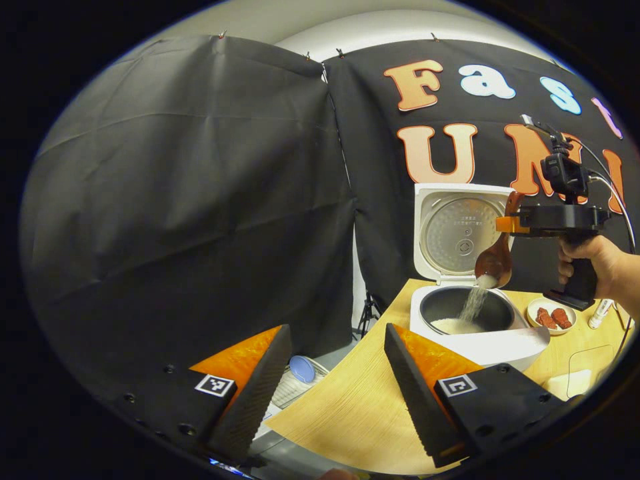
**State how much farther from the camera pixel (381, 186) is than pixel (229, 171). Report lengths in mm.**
435

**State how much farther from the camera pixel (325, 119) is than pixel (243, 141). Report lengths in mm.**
332

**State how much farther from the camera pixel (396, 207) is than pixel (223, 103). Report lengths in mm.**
482

